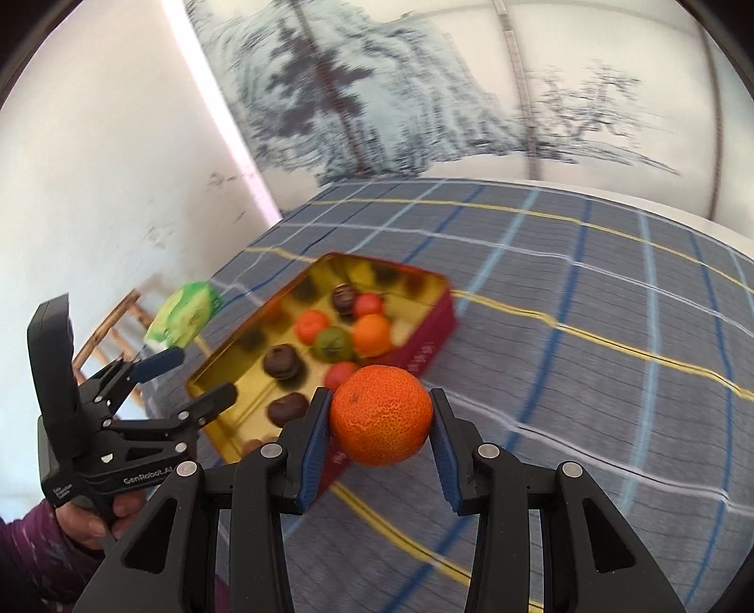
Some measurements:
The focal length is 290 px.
Does the width of the orange at column 381, row 409 exceed 0.7 inches? Write 1 for yes and 0 for no.

1

Who's farther from the camera here, the green fruit at column 333, row 345 or the orange at column 381, row 409?

the green fruit

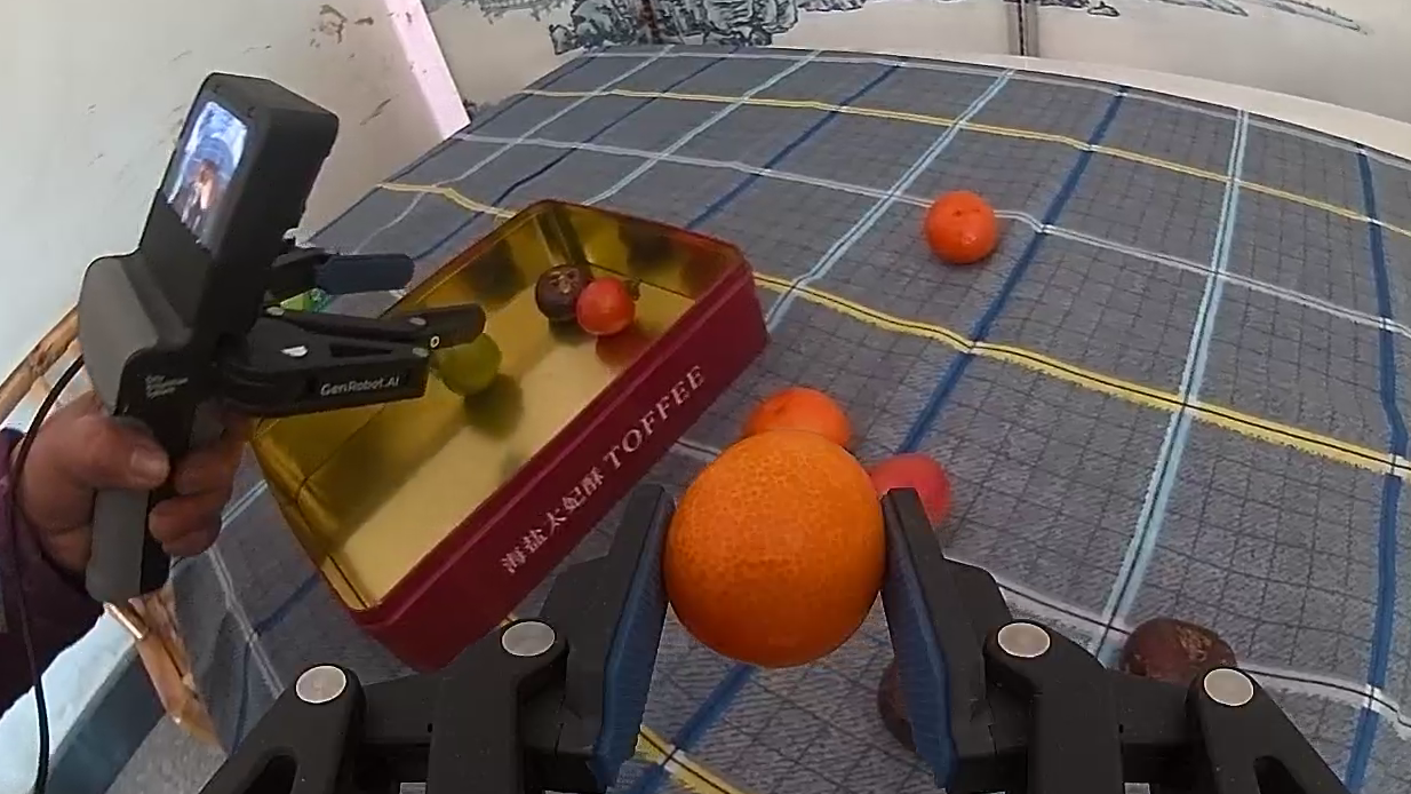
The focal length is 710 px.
Who's farther from the camera here, the orange at column 771, row 565 or the dark brown fruit at column 1165, row 648?

the dark brown fruit

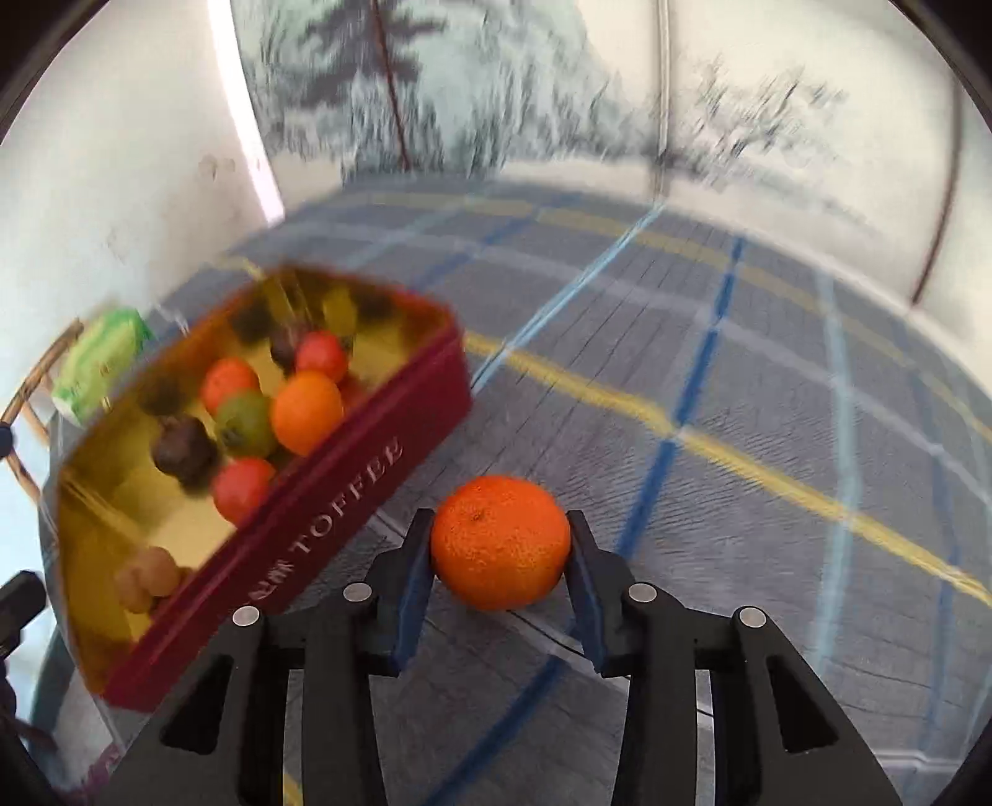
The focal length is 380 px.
Who's farther from the camera here, the orange at column 501, row 535 or the red tomato at column 322, row 354?

the red tomato

